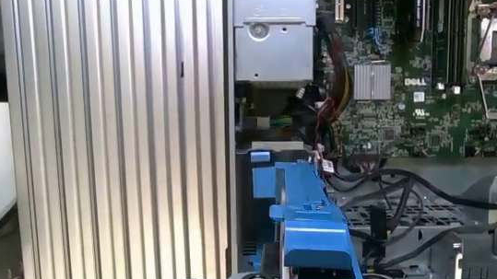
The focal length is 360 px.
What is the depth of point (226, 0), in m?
0.283
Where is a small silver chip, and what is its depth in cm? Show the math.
Position in the image: (371, 76)
Opposite edges: (372, 63), (372, 99)
Apparent span = 99 - 63 = 36 px
Actual span ≈ 4.3 cm
Distance from the camera = focal length × actual span / apparent span = 360 × 4.3 / 36 = 43.0 cm
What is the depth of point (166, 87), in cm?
46.2
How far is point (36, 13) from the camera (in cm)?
44.9
